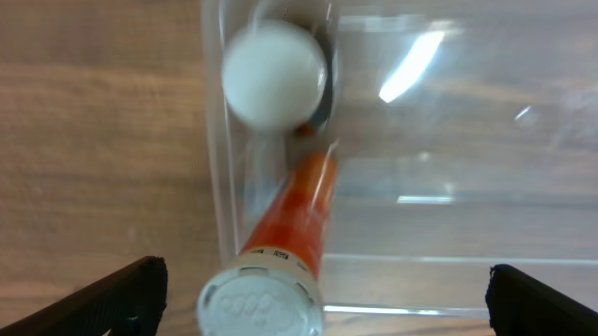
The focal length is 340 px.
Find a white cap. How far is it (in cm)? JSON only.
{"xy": [259, 303], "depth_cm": 8.4}
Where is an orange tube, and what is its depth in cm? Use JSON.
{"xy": [291, 229], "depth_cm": 11.3}
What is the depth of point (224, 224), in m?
0.23
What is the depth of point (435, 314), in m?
0.24
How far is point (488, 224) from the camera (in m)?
0.23
